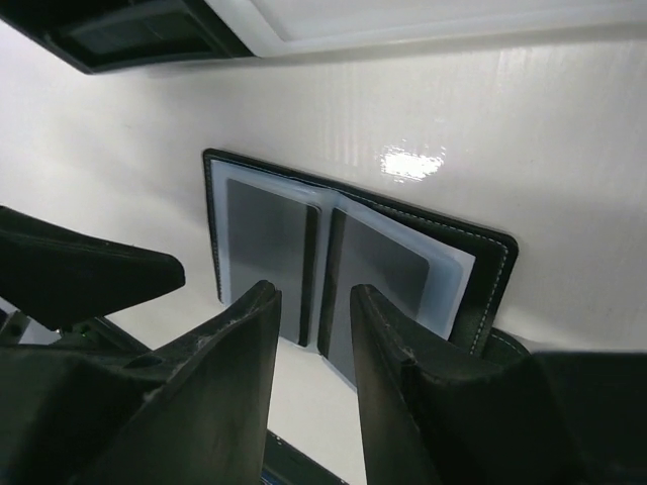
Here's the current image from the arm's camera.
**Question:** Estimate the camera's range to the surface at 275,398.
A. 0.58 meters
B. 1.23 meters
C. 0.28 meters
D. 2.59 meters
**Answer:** C

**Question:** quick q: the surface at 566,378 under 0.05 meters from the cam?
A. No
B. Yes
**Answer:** B

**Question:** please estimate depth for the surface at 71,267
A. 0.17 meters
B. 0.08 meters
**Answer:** A

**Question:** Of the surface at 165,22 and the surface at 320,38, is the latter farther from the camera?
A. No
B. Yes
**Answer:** A

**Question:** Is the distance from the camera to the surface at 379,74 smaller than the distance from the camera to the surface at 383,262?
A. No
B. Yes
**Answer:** B

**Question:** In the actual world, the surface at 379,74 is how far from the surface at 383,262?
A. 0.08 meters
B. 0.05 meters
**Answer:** A

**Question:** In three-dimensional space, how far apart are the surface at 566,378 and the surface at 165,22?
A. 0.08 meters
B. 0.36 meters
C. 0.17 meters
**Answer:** C

